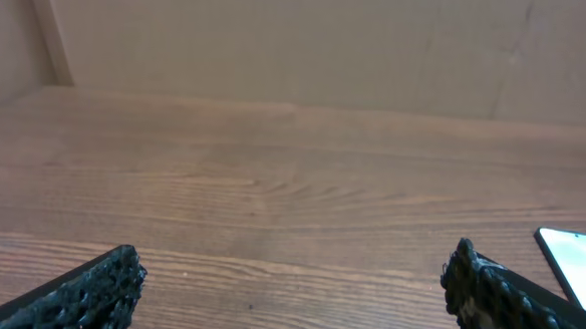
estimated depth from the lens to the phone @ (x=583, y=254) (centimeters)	31.2
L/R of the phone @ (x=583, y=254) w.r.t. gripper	right
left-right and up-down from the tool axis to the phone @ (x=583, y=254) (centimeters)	27.5 to the right, then 15.7 down
